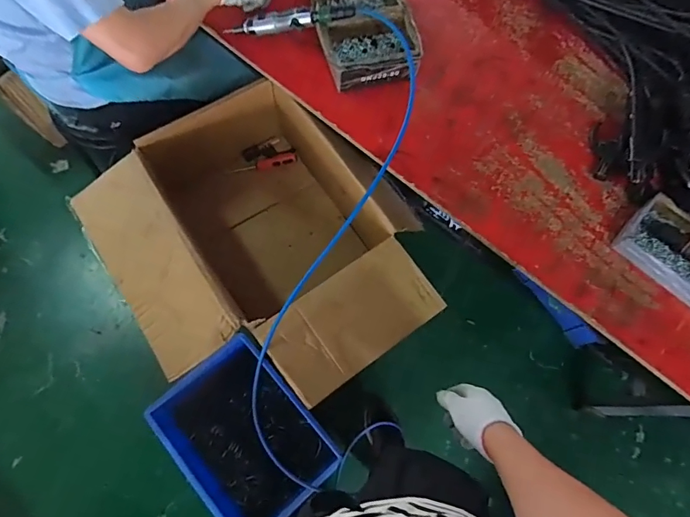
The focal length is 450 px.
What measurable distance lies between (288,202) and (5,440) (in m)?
1.13

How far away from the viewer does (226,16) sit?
0.96m

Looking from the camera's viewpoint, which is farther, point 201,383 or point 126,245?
point 201,383

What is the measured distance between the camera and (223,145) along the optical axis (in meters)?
1.15

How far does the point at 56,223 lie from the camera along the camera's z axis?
5.164 feet

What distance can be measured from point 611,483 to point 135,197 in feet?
5.42

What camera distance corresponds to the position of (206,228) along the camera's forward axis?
1.16 metres

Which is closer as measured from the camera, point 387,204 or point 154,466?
point 387,204

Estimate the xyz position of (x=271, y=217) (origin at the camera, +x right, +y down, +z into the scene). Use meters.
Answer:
(-0.187, -0.104, 1.163)

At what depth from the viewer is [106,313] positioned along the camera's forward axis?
1465 millimetres

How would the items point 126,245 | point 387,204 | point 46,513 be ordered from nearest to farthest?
point 126,245 → point 387,204 → point 46,513

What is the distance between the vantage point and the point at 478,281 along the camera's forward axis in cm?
146.8

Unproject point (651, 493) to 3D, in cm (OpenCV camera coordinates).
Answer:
(96.4, 74.0, 143.0)

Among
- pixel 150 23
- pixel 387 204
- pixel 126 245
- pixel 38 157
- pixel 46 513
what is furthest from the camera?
pixel 38 157

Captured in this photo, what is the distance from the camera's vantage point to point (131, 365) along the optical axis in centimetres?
145.7

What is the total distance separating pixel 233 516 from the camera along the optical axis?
1.27m

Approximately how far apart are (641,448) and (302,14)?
1.56 m

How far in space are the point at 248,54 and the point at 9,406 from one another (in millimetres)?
1286

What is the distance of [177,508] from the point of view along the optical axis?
53.54 inches

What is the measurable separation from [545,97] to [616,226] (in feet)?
0.97

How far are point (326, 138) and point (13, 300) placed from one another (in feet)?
4.10

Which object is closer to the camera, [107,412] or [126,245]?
[126,245]

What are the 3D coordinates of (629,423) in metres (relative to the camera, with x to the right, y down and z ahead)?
(0.885, 0.514, 1.413)
